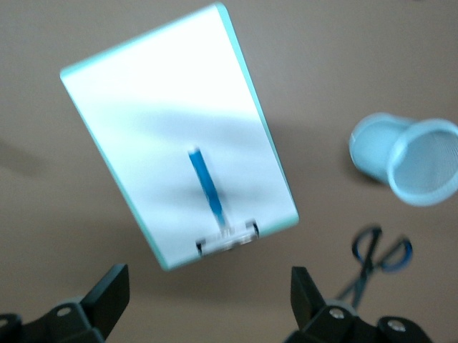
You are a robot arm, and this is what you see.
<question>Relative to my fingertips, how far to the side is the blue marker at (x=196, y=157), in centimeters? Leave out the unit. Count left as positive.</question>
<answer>3.3</answer>
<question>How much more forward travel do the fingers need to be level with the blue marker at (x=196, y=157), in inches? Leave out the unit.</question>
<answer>8.5</answer>
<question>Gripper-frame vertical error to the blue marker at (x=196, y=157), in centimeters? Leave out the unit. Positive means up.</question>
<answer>5.6</answer>
